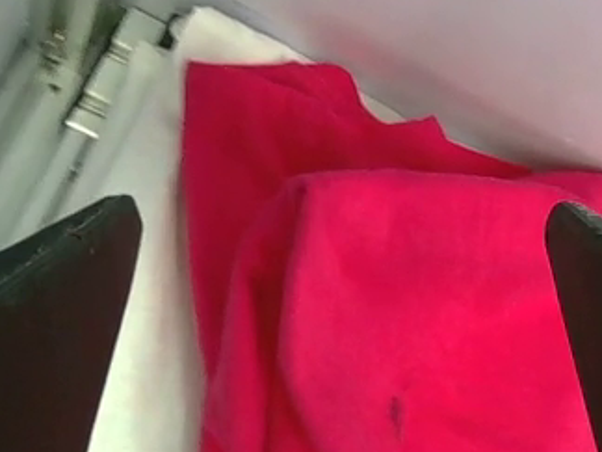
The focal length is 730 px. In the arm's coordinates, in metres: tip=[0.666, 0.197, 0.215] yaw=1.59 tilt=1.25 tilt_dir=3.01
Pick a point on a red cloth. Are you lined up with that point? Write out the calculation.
Red cloth: at (396, 423)
Where the gripper would land, going straight down: (180, 303)
Error right in the image ≈ 0.085 m
Error up in the image ≈ -0.043 m
Image right, in the arm's axes = (cos(yaw), sin(yaw)) = (cos(1.59), sin(1.59)) = (-0.019, 1.000)
Image up, in the arm's axes = (-sin(yaw), cos(yaw)) = (-1.000, -0.019)
Move = error right × image right + error up × image up = 0.085 × (-0.019, 1.000) + (-0.043) × (-1.000, -0.019) = (0.041, 0.086) m
Target = tip + move = (0.666, 0.197) + (0.041, 0.086) = (0.707, 0.283) m
Length of the move = √(0.041² + 0.086²) = 0.095 m
Lined up (within 0.02 m)? 0.095 ≥ 0.02, so no
